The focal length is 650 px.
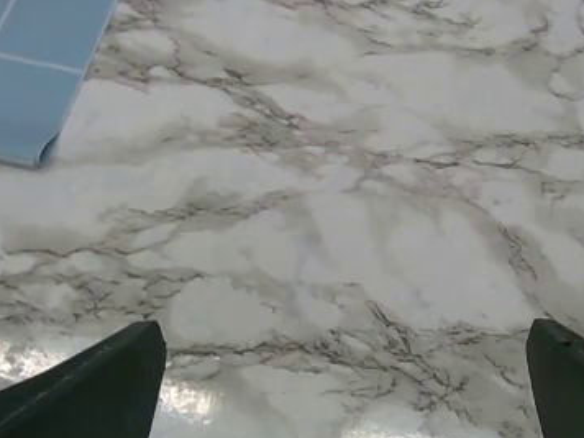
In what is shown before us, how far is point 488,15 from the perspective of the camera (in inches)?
19.33

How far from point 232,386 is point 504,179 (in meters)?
0.228

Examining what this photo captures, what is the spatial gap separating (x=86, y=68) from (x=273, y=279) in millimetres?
208

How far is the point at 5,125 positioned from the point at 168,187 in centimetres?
11.9

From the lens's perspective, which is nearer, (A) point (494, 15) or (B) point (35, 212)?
(B) point (35, 212)

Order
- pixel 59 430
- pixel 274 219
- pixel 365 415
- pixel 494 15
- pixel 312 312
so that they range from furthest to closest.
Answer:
1. pixel 494 15
2. pixel 274 219
3. pixel 312 312
4. pixel 365 415
5. pixel 59 430

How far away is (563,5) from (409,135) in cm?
17.6

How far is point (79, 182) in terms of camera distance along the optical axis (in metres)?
0.445

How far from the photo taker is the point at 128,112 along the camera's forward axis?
0.465 meters

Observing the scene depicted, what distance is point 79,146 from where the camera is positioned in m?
0.455

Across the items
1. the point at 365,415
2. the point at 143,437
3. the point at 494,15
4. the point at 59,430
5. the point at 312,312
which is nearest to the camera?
the point at 59,430

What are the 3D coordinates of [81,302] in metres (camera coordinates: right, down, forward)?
(-0.129, 0.052, 0.412)

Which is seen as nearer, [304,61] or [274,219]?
[274,219]

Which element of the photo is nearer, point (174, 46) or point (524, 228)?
point (524, 228)

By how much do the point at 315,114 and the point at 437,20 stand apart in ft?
0.412

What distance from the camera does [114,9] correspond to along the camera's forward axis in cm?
50.0

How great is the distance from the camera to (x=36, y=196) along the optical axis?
442 mm

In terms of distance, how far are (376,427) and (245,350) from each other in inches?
3.62

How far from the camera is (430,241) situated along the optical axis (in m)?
0.418

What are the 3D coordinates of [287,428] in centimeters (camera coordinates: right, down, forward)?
(-0.2, 12.3, 37.6)

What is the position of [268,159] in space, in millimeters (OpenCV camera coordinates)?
(-15, -40, 447)

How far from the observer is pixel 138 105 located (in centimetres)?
46.7

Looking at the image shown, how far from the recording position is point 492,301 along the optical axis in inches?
15.77
